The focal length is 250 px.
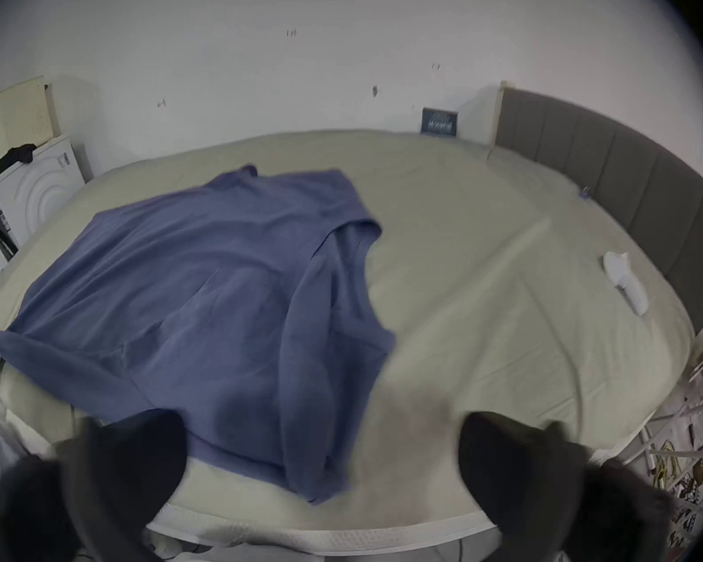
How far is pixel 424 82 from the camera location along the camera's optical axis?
872 mm

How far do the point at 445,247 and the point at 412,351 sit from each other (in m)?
0.168

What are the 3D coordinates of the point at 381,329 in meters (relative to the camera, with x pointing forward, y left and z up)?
(0.215, -0.026, -0.042)

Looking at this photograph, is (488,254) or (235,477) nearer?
(235,477)

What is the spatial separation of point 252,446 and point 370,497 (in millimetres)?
96

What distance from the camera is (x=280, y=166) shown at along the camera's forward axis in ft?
1.721

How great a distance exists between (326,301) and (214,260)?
153 mm

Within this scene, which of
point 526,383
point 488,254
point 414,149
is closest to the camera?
point 526,383

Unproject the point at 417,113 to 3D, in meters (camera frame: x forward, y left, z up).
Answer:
(0.967, -0.312, 0.756)

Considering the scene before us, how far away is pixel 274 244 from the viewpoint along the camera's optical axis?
290 mm

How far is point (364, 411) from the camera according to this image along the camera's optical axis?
6.46 inches

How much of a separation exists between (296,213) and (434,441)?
0.310 metres

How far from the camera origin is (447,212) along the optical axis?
15.09 inches

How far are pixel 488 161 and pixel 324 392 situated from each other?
780mm

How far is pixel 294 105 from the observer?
89.6 cm

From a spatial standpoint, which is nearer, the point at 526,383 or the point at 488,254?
the point at 526,383

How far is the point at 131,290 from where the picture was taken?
0.233 m

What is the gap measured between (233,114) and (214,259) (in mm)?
995

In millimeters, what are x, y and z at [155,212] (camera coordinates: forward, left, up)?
(381, 378, 141)

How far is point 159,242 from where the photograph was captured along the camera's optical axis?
0.969 feet

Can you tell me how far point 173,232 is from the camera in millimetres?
319

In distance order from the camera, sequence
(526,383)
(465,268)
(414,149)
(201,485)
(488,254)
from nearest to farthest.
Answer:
(201,485)
(526,383)
(465,268)
(488,254)
(414,149)

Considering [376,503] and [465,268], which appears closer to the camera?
[376,503]
